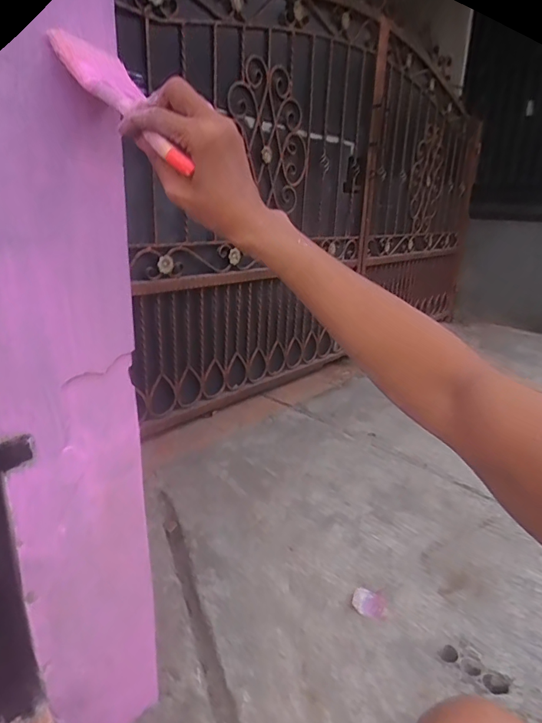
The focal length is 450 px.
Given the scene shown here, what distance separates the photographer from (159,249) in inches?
55.34

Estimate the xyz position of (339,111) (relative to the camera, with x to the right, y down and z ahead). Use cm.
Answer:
(28.9, -105.2, 189.9)

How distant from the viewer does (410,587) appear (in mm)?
1033

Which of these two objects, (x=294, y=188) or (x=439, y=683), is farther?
(x=294, y=188)

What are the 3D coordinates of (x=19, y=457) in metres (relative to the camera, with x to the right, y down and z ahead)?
(-0.255, 0.097, 0.457)

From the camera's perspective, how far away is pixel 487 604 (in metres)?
1.002

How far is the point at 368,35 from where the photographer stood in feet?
6.156

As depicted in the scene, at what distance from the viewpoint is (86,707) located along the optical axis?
0.615 m

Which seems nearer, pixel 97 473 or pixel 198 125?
pixel 198 125

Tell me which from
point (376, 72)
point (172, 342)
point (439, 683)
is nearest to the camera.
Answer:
point (439, 683)

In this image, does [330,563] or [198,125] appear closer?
[198,125]

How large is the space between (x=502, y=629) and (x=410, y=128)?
235.3 cm

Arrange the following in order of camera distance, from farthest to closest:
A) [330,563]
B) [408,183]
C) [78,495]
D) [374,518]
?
[408,183] → [374,518] → [330,563] → [78,495]

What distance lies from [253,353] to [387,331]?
152.4 centimetres

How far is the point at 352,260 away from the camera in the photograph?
7.602 ft

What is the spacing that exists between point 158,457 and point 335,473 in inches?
22.65

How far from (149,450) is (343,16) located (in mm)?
1785

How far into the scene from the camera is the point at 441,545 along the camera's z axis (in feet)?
3.848

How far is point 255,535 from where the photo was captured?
118.0 cm

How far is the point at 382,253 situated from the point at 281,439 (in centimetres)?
140.8

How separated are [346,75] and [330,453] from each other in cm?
153.9

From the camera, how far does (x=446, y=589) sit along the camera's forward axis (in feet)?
3.388

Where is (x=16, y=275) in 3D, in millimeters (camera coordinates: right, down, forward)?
(-231, -79, 411)
